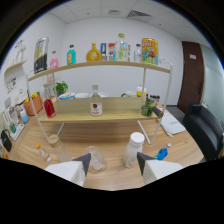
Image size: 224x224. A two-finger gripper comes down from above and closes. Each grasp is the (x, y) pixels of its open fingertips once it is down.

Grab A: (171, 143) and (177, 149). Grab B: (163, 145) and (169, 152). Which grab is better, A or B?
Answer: B

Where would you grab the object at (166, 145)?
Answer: [[161, 146], [169, 151]]

